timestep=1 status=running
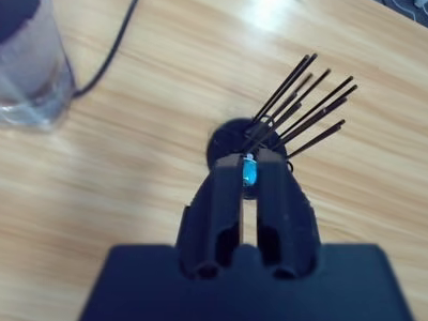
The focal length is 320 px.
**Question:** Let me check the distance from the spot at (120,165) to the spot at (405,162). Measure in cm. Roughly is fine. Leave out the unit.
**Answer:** 42

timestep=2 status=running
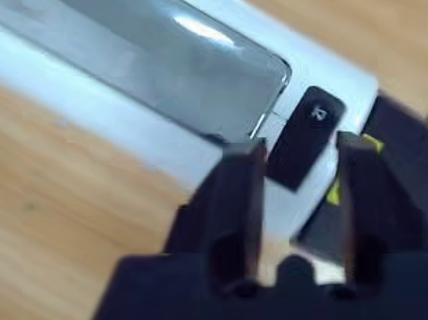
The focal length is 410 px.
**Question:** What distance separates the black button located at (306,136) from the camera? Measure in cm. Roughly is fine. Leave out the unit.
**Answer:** 18

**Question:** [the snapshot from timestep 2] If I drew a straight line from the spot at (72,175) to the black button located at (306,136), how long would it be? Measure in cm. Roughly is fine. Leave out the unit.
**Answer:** 30

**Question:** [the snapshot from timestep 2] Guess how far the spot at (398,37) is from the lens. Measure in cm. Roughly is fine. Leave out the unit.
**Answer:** 39

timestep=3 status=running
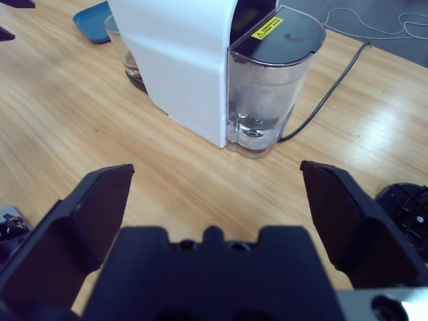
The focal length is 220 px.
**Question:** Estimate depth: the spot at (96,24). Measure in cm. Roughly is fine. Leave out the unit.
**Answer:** 58

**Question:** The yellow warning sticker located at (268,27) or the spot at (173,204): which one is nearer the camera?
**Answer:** yellow warning sticker located at (268,27)

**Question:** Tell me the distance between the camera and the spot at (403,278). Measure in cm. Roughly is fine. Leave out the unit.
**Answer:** 6

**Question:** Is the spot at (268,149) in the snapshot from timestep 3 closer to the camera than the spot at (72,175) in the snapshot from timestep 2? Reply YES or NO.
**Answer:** YES

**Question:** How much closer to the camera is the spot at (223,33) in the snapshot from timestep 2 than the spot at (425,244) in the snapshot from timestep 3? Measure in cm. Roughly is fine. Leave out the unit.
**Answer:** 7

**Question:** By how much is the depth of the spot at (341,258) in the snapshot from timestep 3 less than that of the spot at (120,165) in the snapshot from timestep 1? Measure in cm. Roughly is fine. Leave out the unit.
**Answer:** 31

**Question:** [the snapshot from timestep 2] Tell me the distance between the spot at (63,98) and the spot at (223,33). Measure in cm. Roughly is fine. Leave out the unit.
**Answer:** 8

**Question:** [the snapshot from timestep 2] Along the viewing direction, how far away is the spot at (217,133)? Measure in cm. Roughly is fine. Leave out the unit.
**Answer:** 19

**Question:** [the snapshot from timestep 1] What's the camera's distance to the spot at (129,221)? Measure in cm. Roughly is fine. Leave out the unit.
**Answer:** 37

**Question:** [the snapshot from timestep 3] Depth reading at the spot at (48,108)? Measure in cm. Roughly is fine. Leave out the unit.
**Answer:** 43

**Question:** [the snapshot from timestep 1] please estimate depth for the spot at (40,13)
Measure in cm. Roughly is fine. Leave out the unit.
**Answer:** 24

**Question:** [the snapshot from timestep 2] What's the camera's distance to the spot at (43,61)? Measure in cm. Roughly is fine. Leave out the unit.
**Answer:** 20

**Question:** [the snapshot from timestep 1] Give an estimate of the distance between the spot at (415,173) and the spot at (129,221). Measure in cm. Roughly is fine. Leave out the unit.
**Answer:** 43

